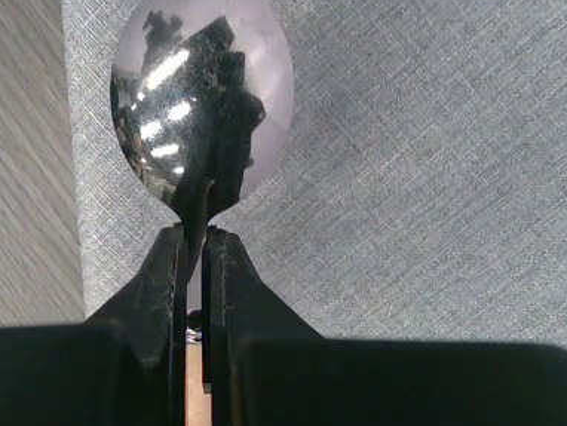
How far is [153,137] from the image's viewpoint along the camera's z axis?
117 millimetres

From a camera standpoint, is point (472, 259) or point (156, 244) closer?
point (156, 244)

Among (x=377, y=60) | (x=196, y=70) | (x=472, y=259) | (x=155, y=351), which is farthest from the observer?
(x=472, y=259)

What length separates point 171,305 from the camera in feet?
0.30

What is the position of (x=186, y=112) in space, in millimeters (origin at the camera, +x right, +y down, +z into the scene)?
(-20, -20, 115)

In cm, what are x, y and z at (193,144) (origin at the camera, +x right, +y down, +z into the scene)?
(-1.9, -1.4, 11.8)

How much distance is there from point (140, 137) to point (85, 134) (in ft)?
0.18

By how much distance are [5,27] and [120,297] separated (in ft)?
0.37

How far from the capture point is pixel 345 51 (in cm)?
16.3

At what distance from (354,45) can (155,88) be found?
7.0cm

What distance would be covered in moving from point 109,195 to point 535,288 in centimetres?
13.1

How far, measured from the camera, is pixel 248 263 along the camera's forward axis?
114mm

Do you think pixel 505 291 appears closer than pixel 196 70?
No

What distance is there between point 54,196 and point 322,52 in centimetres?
9.5

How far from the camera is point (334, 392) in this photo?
0.03m

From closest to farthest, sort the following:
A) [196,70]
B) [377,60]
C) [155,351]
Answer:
[155,351] → [196,70] → [377,60]

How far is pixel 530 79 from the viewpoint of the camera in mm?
165

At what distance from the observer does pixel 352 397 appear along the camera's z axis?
0.03m

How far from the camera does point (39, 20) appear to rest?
0.16 metres

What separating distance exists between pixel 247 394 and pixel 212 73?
89mm

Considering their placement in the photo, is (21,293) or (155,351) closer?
(155,351)

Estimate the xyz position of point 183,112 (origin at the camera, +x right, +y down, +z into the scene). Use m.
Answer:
(-0.020, -0.020, 0.115)

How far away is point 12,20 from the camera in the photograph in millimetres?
162
